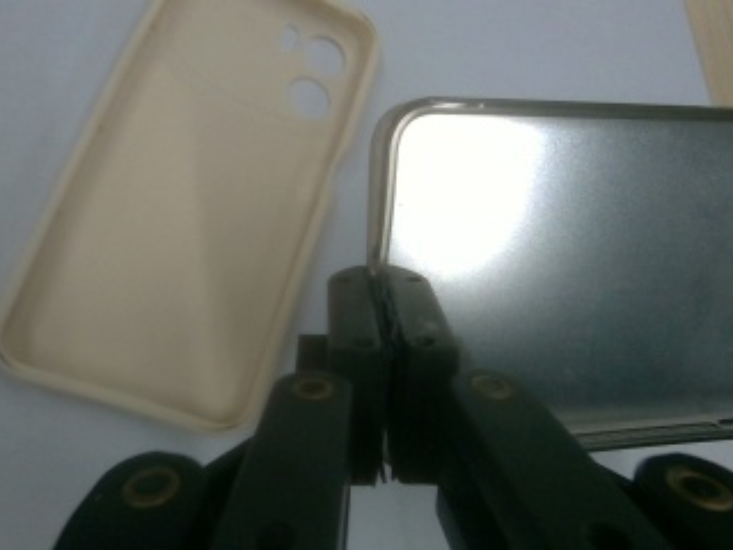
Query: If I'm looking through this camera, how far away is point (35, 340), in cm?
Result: 14.3
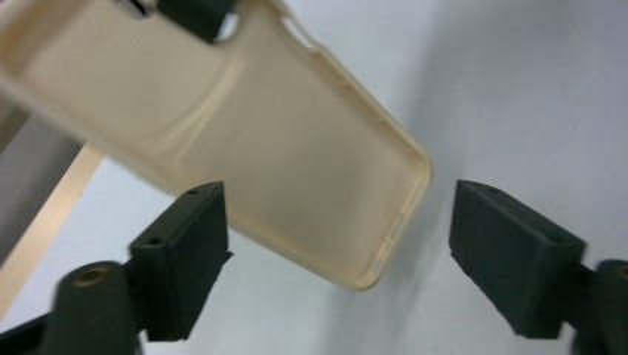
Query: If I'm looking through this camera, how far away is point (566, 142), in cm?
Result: 20.1
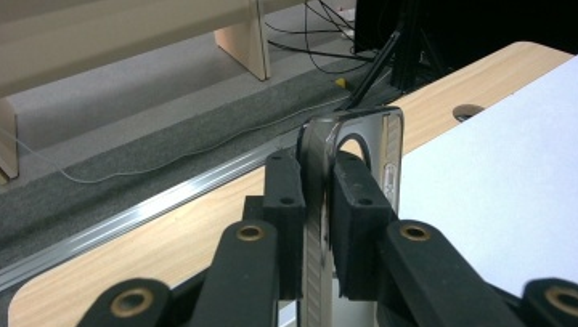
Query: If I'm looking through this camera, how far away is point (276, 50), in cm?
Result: 202.3
